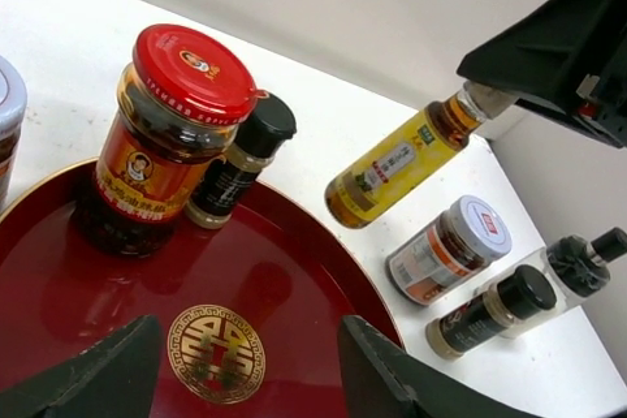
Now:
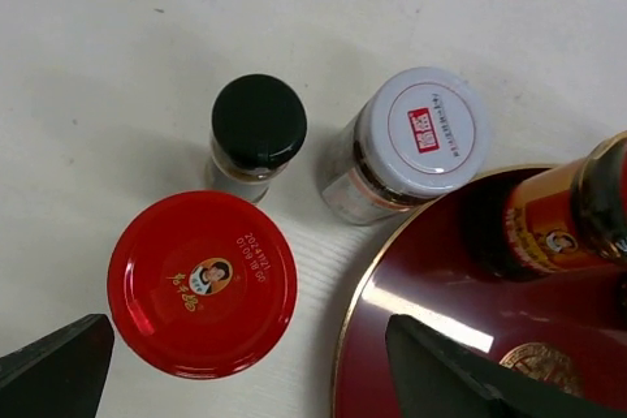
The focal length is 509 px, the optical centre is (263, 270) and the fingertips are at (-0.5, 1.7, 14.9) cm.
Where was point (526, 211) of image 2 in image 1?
[105, 162]
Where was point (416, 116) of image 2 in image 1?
out of view
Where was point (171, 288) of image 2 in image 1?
out of view
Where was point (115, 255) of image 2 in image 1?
out of view
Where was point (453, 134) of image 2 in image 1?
out of view
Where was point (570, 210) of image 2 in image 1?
[127, 130]
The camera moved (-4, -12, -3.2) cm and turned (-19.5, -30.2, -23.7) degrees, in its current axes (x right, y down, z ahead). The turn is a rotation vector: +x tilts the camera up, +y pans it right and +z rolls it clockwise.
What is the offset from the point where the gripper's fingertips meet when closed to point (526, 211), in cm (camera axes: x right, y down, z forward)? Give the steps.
Match in image 1: (105, 162)
Lens distortion: small
Without the rotation = (105, 162) rotated by (19.5, 30.2, 23.7) degrees = (480, -47)
Parallax in y = -47 − 211 = -258 px
Pixels from centre = -47 − 270 = -317 px
Depth = (focal length × move down − pixels from centre × move ahead) / parallax = (509 × (-12) − (-317) × (-3.2)) / (-258) = (-6108 − 1014.4) / (-258) = -7122.4 / (-258) = 27.6 cm
Right of the camera = (x − centre x) × depth / focal length = (526 − 263) × 27.6 / 509 = 14.3 cm
Down from the camera = (y − centre y) × depth / focal length = (211 − 270) × 27.6 / 509 = -3.2 cm
From the fingertips = (right, down, depth) − fingertips = (14.3, -3.2, 27.6) − (-0.5, 1.7, 14.9) = (14.8, -4.9, 12.7) cm
Is that point where the fingertips would close? no
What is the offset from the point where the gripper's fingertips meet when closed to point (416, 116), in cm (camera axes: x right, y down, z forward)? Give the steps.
Match in image 1: out of view, so can't triangulate
Depth by eye ≈ 23.7 cm
Right of the camera = (x − centre x) × depth / focal length = (416 − 263) × 23.7 / 509 = 7.1 cm
Down from the camera = (y − centre y) × depth / focal length = (116 − 270) × 23.7 / 509 = -7.2 cm
From the fingertips = (right, down, depth) − fingertips = (7.1, -7.2, 23.7) − (-0.5, 1.7, 14.9) = (7.6, -8.9, 8.8) cm
Is that point where the fingertips would close? no
